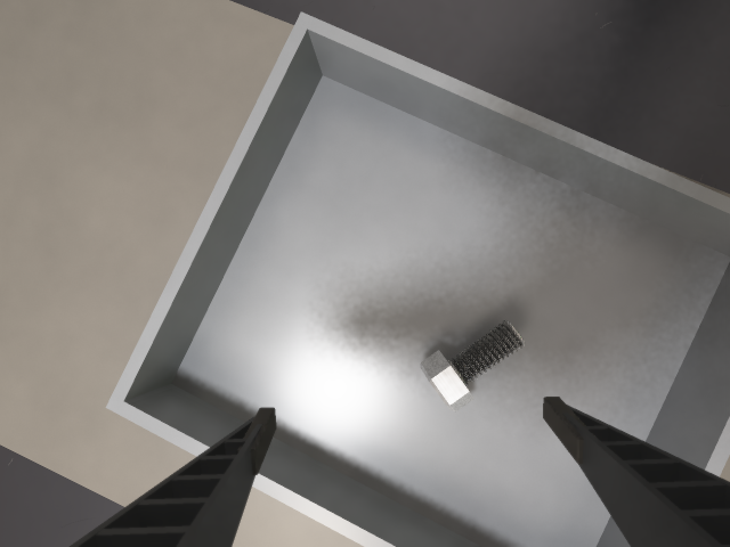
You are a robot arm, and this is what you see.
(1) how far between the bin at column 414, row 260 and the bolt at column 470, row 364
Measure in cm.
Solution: Approximately 7.4 centimetres.
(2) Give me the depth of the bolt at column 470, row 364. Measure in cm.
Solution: Maybe 27.9 centimetres.
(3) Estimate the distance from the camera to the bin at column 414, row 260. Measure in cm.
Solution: About 30.6 centimetres from the camera.
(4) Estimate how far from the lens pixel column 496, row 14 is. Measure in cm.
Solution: Pixel column 496, row 14 sits about 31.5 centimetres away.
